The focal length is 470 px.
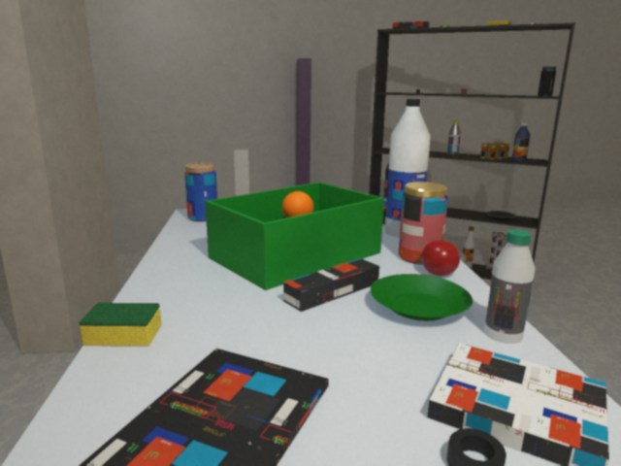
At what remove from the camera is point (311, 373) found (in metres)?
0.58

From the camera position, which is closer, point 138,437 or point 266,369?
point 138,437

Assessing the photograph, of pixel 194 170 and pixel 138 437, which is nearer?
pixel 138 437

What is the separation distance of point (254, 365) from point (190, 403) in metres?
0.10

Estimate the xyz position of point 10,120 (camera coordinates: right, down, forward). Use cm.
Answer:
(-97.4, -36.3, 152.1)

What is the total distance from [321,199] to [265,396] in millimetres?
638

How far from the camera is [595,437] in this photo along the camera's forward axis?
45.0cm

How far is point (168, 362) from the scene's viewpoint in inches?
23.72

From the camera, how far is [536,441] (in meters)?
0.45

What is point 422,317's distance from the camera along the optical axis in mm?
693

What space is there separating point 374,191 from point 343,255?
72.82 inches

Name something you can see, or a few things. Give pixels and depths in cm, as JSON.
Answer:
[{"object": "bottle", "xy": [406, 161], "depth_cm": 104.3}, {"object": "box", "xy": [330, 283], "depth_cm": 76.4}, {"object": "jar", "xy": [199, 189], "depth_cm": 116.5}]

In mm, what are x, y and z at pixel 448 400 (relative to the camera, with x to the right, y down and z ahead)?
(147, 178, 499)

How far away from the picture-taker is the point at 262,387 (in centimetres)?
53.8

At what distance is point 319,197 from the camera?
1.10 m

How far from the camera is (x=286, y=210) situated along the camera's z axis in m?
0.93

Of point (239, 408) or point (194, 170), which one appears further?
point (194, 170)

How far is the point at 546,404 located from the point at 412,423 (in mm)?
142
